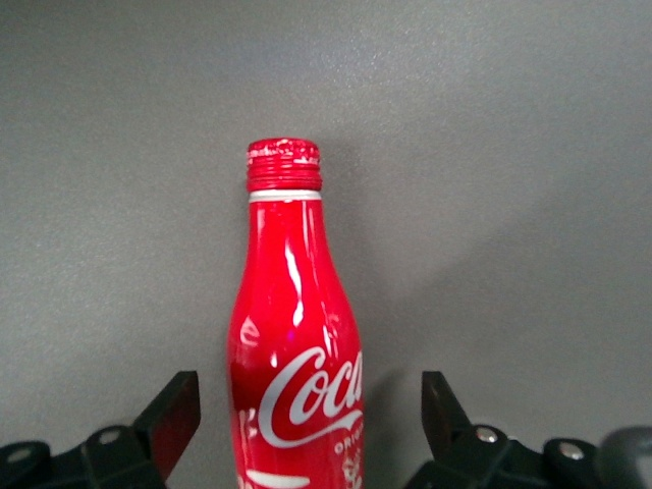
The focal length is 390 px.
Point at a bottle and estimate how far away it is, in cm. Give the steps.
Position in the image: (293, 307)
Edges: (231, 315), (351, 312)
Apparent size = √((351 - 231)² + (315 - 312)²) = 120 px
True size ≈ 4.4 cm
Distance = focal length × true size / apparent size = 390 × 4.4 / 120 = 14.3 cm
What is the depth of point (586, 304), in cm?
18.6
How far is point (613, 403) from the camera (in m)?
0.190
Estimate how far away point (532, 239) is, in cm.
18.2
